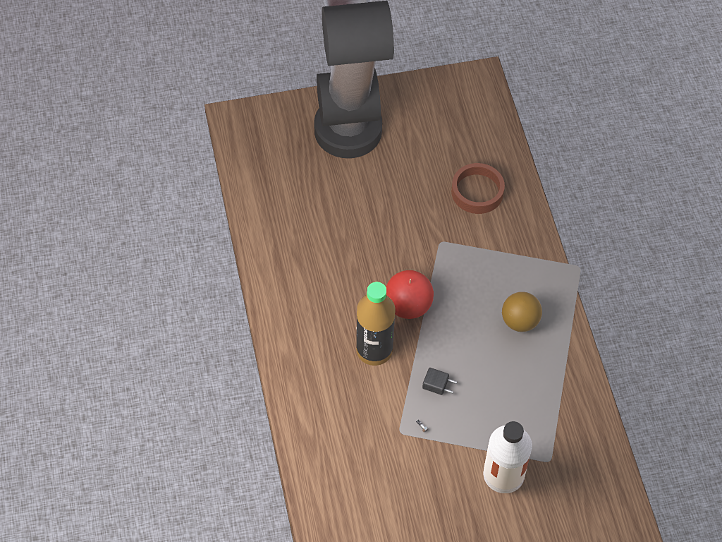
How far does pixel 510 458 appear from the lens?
2.291 meters

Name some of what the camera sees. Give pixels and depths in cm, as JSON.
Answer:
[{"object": "plug", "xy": [436, 381], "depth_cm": 246.7}]

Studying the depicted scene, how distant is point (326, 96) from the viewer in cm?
262.0

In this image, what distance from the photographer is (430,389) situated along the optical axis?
8.115 feet

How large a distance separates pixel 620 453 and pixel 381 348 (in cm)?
41.7

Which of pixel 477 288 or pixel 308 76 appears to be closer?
pixel 477 288

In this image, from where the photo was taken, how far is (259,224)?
2.649 m

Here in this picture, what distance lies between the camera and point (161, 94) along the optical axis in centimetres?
369.9

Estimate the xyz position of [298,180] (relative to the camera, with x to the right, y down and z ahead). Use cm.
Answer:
(-11.1, -16.1, 269.9)

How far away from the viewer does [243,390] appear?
3.278 meters

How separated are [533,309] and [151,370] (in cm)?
110.4

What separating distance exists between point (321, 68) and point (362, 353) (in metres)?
1.414

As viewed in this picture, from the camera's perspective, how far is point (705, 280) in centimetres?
343.8

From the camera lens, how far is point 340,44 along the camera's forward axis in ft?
7.664

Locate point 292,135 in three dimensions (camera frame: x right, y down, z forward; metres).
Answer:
(-0.124, -0.244, 2.751)

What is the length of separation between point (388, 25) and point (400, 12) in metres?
1.533

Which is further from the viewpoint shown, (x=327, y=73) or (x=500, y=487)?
(x=327, y=73)
